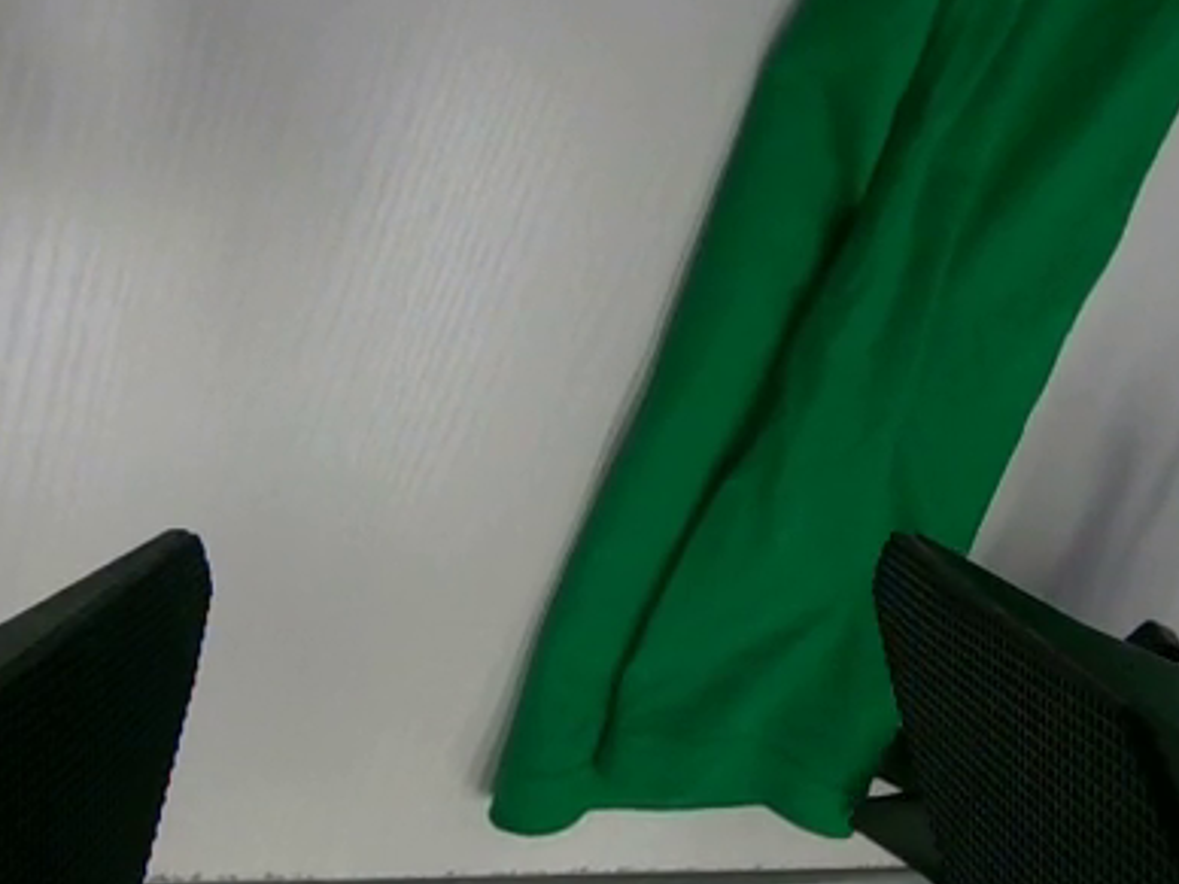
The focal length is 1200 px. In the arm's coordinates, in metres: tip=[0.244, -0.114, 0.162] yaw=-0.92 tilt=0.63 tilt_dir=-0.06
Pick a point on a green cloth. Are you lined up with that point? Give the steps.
Green cloth: at (983, 59)
Going straight down, the gripper lands at: (258, 257)
Error right in the image ≈ 0.193 m
Error up in the image ≈ 0.037 m
Image right, in the arm's axes = (cos(yaw), sin(yaw)) = (cos(-0.92), sin(-0.92)) = (0.606, -0.796)
Image up, in the arm's axes = (-sin(yaw), cos(yaw)) = (0.796, 0.606)
Move = error right × image right + error up × image up = 0.193 × (0.606, -0.796) + 0.037 × (0.796, 0.606) = (0.146, -0.131) m
Target = tip + move = (0.244, -0.114) + (0.146, -0.131) = (0.390, -0.245) m
Distance to move = √(0.146² + (-0.131)²) = 0.196 m
Lined up (within 0.02 m)? 0.196 ≥ 0.02, so no
